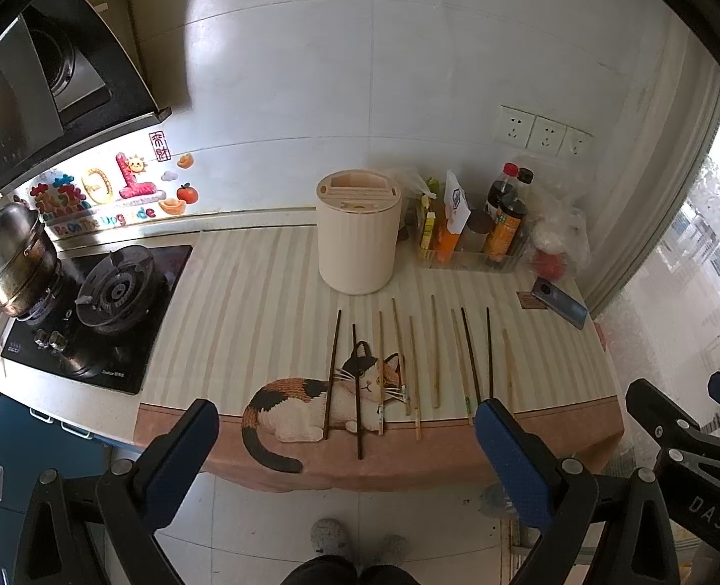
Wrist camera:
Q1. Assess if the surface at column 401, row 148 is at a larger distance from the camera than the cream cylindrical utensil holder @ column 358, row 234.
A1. Yes.

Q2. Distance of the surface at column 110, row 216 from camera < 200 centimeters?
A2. Yes.

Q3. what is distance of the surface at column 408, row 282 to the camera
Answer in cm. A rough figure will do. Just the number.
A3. 63

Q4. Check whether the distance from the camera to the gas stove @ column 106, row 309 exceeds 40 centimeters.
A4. Yes.

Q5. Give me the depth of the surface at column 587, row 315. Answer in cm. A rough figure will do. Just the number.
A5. 60

